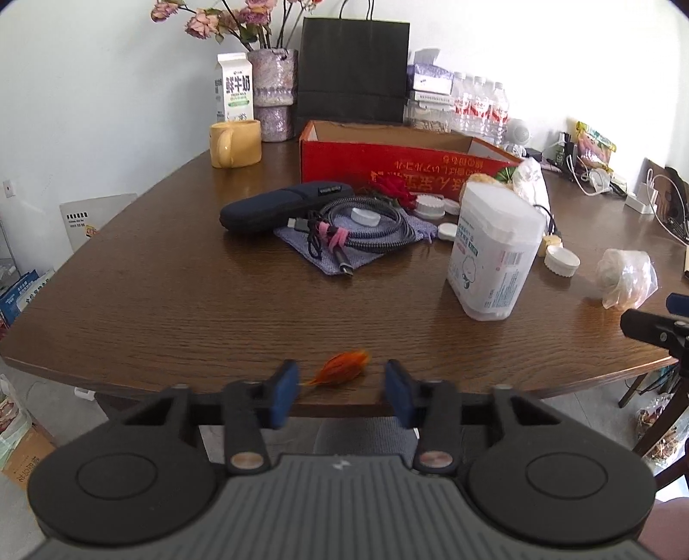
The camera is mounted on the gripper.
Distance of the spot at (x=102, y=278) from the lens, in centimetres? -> 23.8 cm
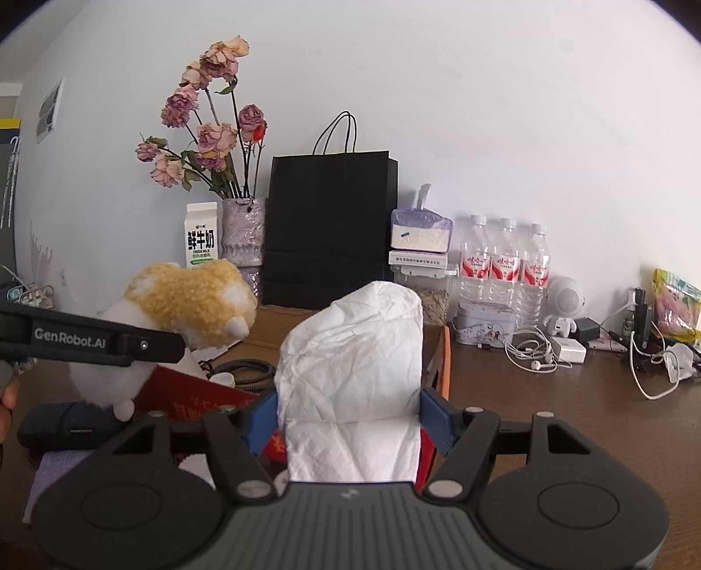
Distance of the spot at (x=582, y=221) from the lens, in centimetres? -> 53.3 cm
